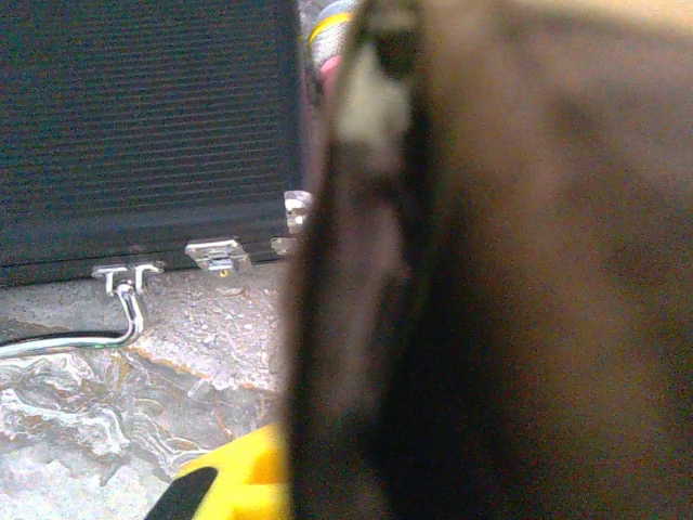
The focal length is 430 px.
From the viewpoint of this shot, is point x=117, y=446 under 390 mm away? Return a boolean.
true
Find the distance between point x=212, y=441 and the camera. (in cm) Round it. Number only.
22
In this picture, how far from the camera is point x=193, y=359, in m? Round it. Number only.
0.24
